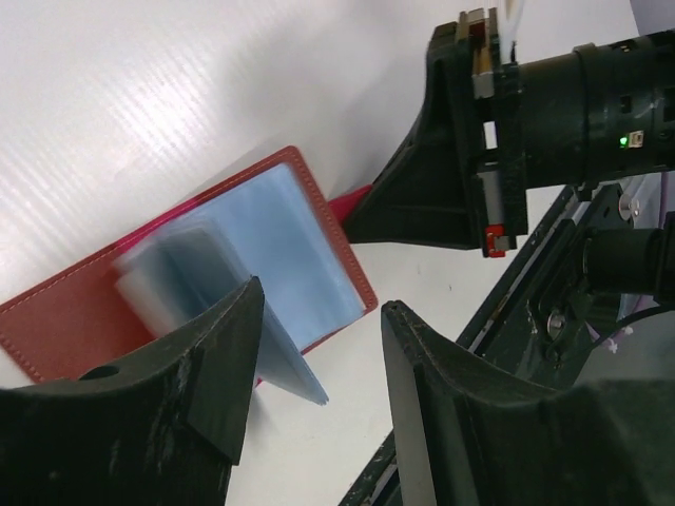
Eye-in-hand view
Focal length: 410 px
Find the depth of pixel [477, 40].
16.6 cm
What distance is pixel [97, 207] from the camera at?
18.6 cm
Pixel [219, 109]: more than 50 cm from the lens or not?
Nope
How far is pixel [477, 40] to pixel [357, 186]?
11.6 cm
